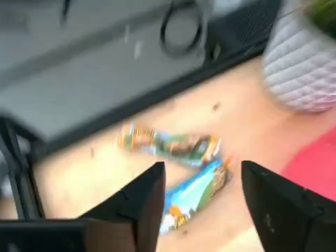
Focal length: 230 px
Projected onto the approach axis, the distance from the fingertips to the tan-green bar at (168,143) comes to 0.19 m.
The tan-green bar at (168,143) is positioned to the gripper's left.
